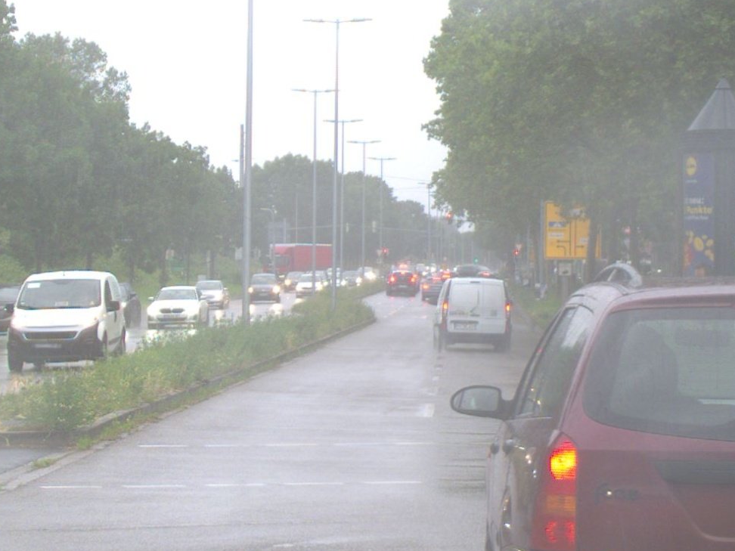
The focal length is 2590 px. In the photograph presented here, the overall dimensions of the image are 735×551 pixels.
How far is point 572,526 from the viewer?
739 centimetres

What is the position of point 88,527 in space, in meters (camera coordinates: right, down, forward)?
(-1.65, 1.49, 15.29)

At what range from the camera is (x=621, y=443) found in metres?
7.40

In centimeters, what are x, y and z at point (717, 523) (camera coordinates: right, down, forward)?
(98, 69, 732)

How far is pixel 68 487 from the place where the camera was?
1837 centimetres

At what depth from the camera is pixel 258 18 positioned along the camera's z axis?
17.6m

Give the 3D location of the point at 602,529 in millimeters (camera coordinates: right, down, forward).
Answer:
(668, 718, 7397)

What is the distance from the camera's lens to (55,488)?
57.7ft

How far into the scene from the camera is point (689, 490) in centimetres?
731

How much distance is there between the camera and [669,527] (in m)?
7.33

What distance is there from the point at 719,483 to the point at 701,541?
17 centimetres

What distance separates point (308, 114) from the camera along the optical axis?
17.7m

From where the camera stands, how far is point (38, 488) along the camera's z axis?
17560mm
